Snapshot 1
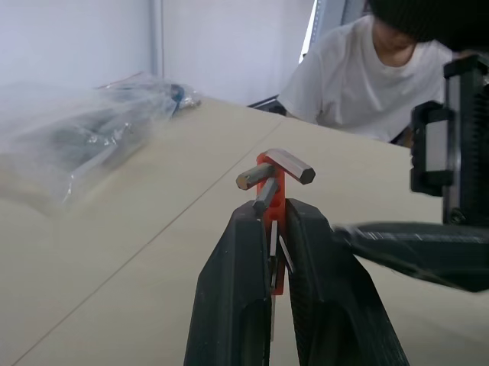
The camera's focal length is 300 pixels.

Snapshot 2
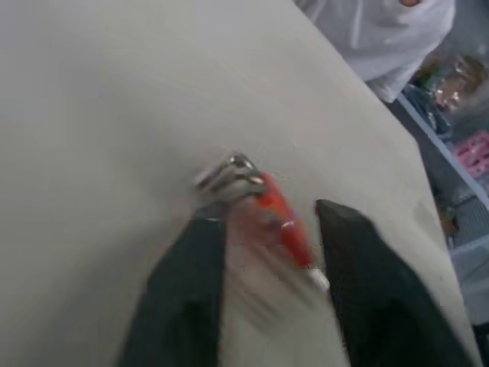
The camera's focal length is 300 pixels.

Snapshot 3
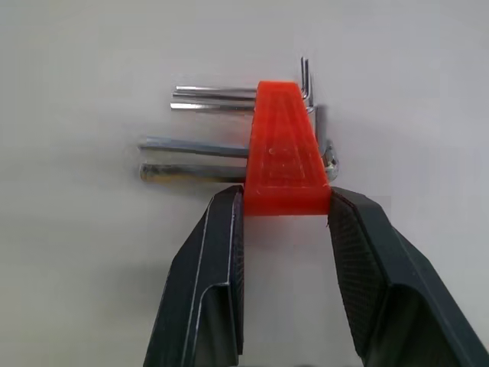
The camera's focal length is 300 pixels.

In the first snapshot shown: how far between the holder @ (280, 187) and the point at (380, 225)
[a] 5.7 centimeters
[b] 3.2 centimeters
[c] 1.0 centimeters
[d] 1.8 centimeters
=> b
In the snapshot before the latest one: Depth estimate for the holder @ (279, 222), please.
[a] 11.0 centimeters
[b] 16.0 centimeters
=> a
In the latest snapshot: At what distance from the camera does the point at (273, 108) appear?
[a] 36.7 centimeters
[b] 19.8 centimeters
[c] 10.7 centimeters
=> c
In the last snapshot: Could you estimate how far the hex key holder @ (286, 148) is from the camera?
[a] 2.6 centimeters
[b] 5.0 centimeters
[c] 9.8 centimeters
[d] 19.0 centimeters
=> c
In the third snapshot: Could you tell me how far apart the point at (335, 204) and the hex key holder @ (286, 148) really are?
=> 2.4 centimeters.
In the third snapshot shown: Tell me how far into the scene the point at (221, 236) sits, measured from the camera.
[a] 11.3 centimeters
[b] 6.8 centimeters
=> b
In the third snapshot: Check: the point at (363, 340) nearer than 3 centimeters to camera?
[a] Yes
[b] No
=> b
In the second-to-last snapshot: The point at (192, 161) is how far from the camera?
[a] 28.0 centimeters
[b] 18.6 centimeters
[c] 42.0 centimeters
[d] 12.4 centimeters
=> d
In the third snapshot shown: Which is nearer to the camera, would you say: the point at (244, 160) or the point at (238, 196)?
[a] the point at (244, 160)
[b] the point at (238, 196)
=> b
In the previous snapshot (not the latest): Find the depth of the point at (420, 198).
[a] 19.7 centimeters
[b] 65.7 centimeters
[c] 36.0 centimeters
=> c
